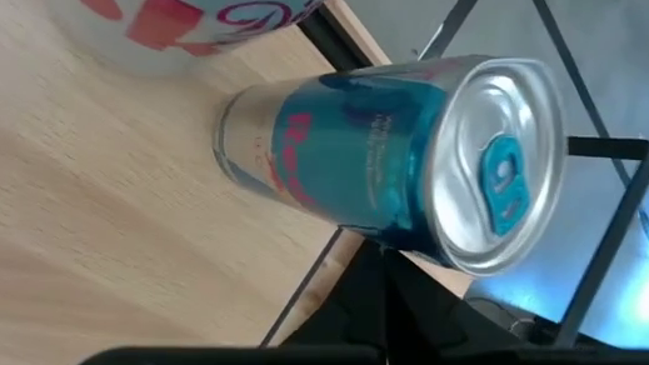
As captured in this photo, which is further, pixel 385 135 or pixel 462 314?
pixel 385 135

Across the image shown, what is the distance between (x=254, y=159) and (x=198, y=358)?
0.129 meters

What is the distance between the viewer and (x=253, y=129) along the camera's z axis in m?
0.160

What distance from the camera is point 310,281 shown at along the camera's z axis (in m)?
0.247

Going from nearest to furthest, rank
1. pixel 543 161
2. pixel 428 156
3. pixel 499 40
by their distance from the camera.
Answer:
1. pixel 428 156
2. pixel 543 161
3. pixel 499 40

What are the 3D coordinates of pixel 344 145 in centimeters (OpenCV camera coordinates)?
(0.6, -1.0, 11.0)

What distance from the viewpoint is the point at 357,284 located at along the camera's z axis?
80mm

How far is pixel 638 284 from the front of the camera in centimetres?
270.9

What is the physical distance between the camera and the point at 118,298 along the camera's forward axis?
184mm

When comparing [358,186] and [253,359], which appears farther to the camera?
[358,186]

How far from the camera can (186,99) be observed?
0.620ft

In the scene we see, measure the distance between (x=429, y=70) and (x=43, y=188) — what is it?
0.501 feet

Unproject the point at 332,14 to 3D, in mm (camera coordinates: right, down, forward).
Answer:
(5, -102, 249)

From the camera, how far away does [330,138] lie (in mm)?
116

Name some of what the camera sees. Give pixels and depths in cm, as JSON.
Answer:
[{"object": "blue can", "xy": [400, 158], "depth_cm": 9.3}]

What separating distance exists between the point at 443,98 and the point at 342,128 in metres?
0.031

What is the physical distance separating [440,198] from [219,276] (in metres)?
0.151

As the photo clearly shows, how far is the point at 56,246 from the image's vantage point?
0.168 metres
